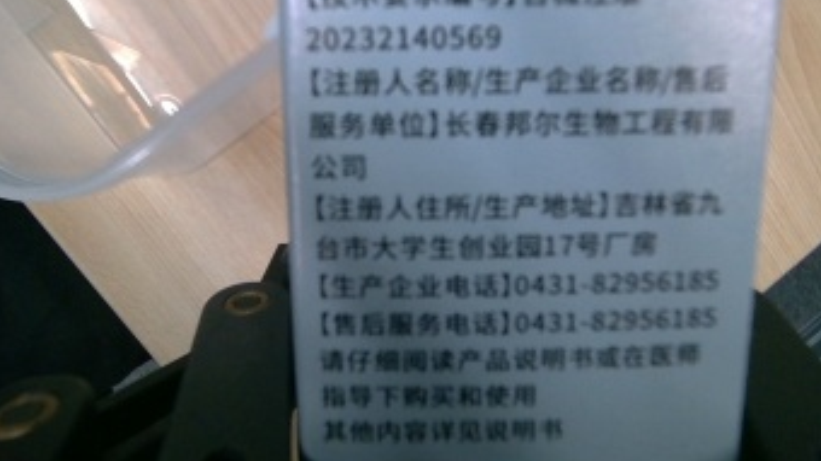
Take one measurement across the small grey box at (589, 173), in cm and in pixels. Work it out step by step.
Actual size ≈ 4.9 cm
Edge pixels: (290, 173), (761, 173)
Apparent size = 761 - 290 = 471 px
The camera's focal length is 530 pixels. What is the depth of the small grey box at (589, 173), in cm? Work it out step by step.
Distance = focal length * actual size / apparent size = 530 * 4.9 / 471 = 5.5 cm
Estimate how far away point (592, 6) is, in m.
0.05
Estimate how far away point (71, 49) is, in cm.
23.4
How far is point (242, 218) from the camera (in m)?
0.24
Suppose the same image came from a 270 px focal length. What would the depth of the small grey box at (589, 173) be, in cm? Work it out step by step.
Distance = focal length * actual size / apparent size = 270 * 4.9 / 471 = 2.8 cm
